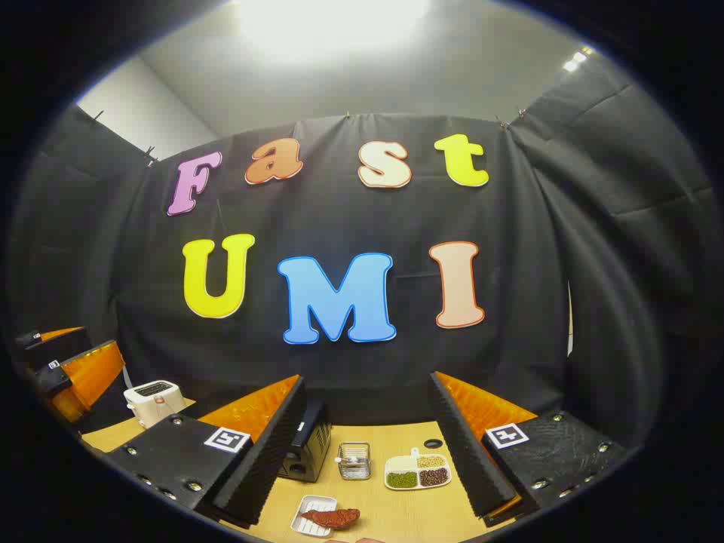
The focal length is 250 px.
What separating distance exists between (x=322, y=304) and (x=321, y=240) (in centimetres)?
21.4

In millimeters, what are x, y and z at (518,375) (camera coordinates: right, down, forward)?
(498, 370, 578)

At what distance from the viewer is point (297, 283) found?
2.280 feet

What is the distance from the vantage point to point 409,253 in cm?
70.8

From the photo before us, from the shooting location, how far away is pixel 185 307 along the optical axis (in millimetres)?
678

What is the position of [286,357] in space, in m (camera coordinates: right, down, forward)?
(-0.228, 0.295, 0.661)

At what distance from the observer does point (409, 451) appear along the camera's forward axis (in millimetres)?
454

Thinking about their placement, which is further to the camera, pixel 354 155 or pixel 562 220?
pixel 354 155

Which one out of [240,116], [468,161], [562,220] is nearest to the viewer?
[562,220]

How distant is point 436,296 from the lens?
687 millimetres

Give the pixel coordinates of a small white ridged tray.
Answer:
(304, 522)

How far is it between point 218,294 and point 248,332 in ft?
0.57

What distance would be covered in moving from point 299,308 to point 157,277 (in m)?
0.63

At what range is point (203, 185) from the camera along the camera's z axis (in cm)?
73.9

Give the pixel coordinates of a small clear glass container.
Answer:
(354, 461)

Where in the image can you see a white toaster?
(154, 401)

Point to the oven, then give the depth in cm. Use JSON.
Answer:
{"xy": [307, 451], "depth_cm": 34.5}

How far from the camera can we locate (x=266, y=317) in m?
0.68

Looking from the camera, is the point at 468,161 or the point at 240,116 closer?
the point at 468,161

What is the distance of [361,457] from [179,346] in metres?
0.74

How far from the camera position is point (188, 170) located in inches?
29.67
